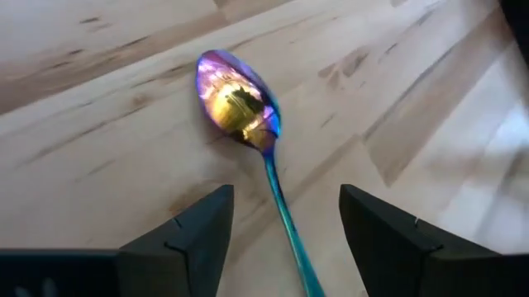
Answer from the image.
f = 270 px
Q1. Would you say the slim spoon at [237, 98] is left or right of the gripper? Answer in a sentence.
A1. The slim spoon at [237, 98] lies to the gripper's left.

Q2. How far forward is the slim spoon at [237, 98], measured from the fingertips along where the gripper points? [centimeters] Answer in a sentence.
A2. For the fingertips to be even with the slim spoon at [237, 98], the arm must advance 2cm.

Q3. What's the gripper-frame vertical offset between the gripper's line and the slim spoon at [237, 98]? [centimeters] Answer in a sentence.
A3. On the wrist cam picture, the slim spoon at [237, 98] is away from where the fingers aim, vertically, by 4cm up.

